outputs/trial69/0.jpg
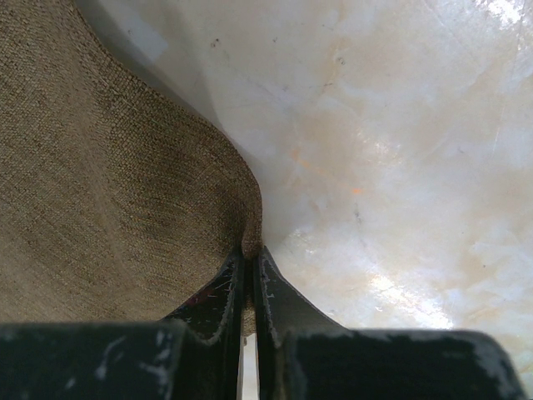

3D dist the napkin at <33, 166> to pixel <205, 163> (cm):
6.9
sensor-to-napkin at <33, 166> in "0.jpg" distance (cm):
13.7
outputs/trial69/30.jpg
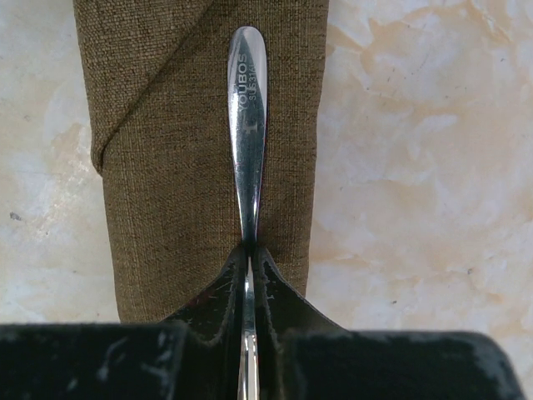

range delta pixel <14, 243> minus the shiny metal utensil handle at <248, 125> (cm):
2.3
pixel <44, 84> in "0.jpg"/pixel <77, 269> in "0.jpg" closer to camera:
pixel <44, 84> in "0.jpg"
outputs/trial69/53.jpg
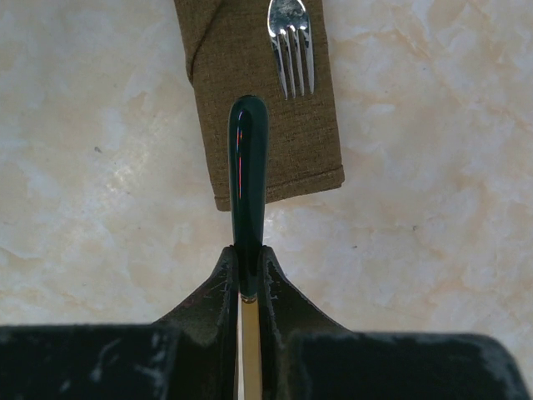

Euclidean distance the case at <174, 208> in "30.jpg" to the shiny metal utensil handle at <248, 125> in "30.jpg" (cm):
4.0
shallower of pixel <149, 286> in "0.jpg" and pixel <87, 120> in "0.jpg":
pixel <87, 120> in "0.jpg"
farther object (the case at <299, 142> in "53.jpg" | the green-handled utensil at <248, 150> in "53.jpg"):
case
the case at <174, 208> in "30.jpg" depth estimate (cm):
13.0
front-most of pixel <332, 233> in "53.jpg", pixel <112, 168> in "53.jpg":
pixel <112, 168> in "53.jpg"
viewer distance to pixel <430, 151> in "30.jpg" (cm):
16.9
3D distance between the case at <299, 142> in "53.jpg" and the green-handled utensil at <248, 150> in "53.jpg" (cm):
9.9
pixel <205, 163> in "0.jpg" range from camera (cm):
12.6
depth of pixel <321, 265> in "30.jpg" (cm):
18.0
